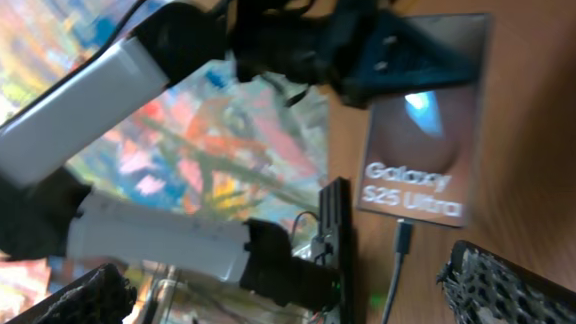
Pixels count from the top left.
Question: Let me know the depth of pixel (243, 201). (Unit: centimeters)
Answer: around 128.4 cm

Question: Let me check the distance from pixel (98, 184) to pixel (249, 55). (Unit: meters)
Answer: around 1.268 m

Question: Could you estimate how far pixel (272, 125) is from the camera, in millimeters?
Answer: around 1003 mm

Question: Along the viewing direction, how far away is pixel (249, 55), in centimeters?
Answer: around 29.2 cm

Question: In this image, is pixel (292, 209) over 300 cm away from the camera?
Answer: nope

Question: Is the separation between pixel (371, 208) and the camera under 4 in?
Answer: nope

